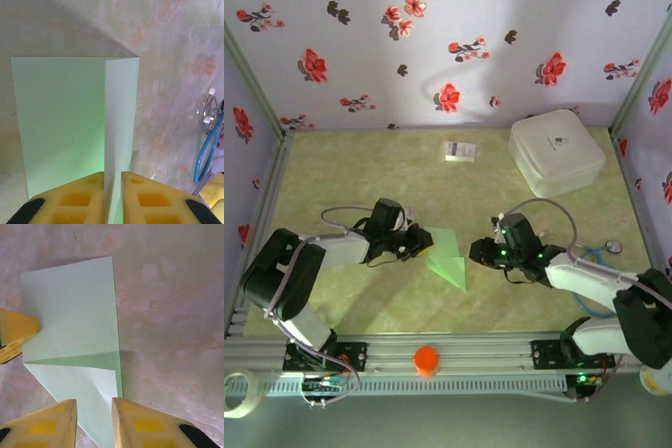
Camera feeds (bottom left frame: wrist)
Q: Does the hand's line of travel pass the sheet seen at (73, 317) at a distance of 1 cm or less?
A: no
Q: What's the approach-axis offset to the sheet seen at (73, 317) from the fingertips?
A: 10.1 cm ahead.
